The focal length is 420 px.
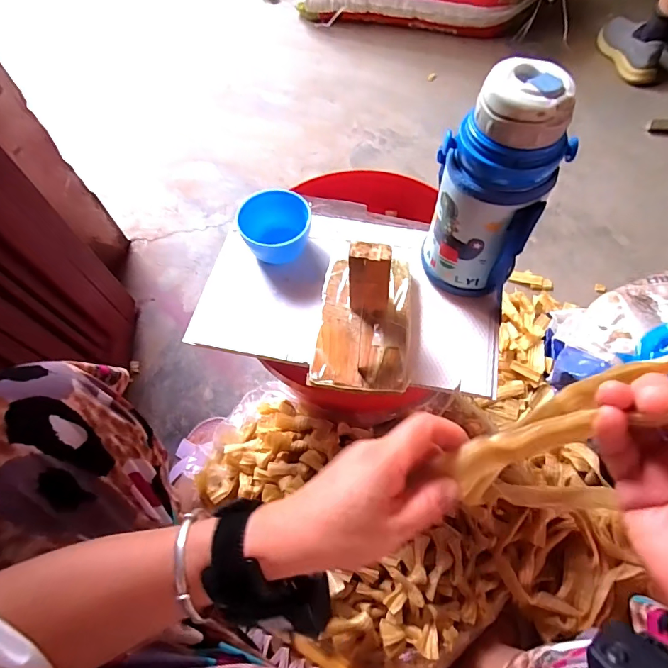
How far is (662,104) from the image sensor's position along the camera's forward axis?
1.09 metres

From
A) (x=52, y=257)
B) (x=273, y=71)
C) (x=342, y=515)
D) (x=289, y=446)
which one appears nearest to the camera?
(x=342, y=515)

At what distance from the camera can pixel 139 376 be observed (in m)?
0.80

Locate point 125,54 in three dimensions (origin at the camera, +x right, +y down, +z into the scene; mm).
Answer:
(-568, -759, 1134)

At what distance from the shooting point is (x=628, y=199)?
0.95 m

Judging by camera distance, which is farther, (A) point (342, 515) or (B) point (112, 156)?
(B) point (112, 156)

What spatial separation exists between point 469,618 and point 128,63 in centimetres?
142.1

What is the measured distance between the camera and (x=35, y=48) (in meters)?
1.04

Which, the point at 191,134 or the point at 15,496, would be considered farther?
the point at 191,134

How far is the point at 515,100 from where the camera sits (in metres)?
0.28

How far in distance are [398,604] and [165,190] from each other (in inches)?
38.45

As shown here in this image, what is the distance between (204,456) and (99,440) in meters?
0.24

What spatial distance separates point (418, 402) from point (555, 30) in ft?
4.25

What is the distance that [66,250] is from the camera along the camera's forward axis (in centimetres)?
67.7

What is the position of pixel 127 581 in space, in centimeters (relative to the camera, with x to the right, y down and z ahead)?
(-12.7, 15.1, 25.6)

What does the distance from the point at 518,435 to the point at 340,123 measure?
1033 millimetres

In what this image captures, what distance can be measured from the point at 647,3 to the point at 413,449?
1.75 meters

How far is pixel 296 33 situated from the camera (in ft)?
4.30

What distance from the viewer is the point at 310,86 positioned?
1.21 m

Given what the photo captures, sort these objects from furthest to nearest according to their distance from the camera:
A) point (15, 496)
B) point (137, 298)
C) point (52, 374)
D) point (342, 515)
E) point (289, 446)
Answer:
1. point (137, 298)
2. point (289, 446)
3. point (52, 374)
4. point (15, 496)
5. point (342, 515)

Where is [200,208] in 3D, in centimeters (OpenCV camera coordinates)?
(-32.7, -30.6, 102.1)

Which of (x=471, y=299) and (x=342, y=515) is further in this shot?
(x=471, y=299)

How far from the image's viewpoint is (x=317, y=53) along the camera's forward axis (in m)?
1.28
